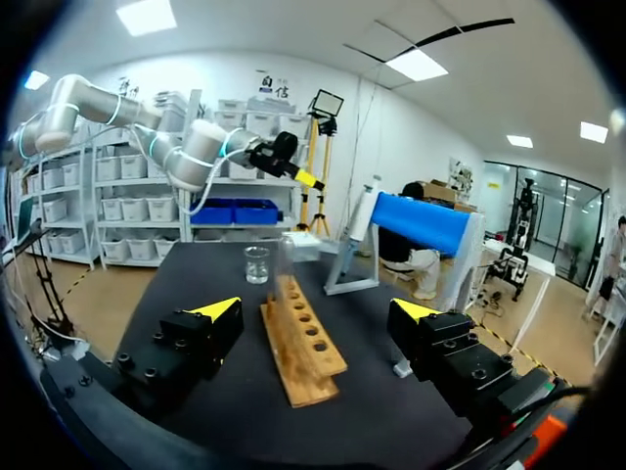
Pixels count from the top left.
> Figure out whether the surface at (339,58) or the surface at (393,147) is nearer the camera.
It's the surface at (339,58).
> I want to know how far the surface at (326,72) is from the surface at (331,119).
About 3.4 feet, straight-line.
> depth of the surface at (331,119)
It's about 6.3 feet away.
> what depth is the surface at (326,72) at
I'd say 7.3 feet.
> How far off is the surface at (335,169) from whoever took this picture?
I'd say 8.6 feet.
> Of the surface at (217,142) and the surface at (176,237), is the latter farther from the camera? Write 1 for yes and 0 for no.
1
